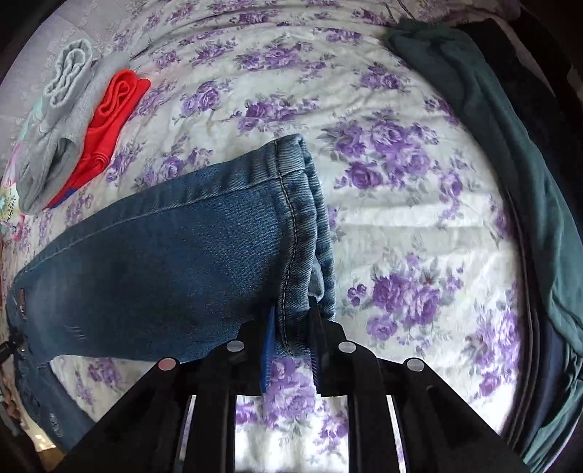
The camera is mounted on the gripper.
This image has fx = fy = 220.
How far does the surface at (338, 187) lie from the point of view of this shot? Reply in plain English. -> 12.4 cm or so.
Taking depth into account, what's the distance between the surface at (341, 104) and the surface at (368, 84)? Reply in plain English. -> approx 4.0 cm
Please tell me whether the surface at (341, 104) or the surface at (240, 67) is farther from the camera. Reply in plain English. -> The surface at (240, 67).
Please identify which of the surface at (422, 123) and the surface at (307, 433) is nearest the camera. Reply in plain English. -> I'd say the surface at (307, 433).
